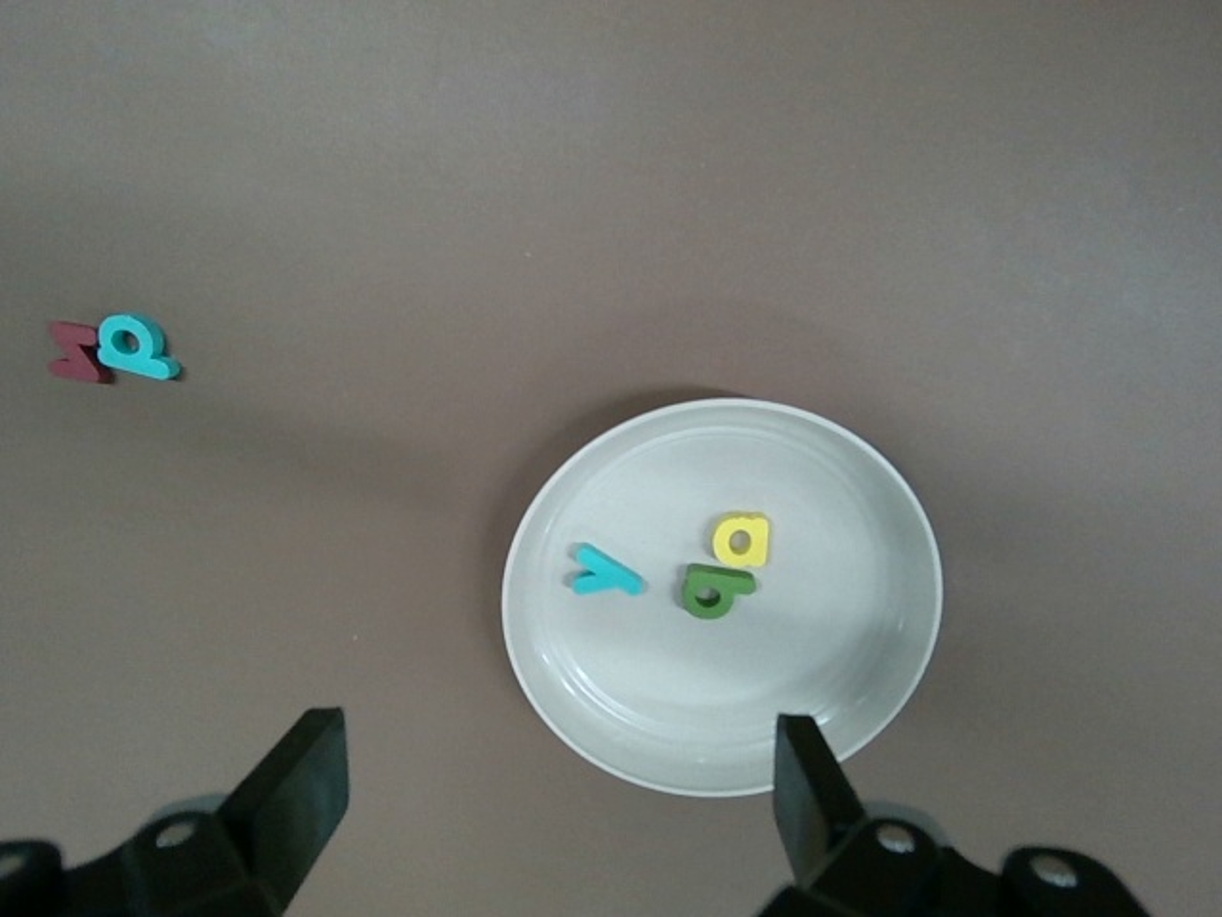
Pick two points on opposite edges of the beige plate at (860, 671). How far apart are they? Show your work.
True size ≈ 19.8 cm
Edge pixels: (516, 677), (924, 515)
Apparent size = √((924 - 516)² + (677 - 515)²) = 439 px
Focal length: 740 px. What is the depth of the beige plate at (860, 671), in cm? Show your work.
Depth = focal length · true size / apparent size = 740 · 19.8 / 439 = 33.4 cm
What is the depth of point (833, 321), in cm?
32.1
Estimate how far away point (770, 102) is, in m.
0.30
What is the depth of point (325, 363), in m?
0.33
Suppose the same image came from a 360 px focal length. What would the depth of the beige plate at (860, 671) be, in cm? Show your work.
Depth = focal length · true size / apparent size = 360 · 19.8 / 439 = 16.2 cm
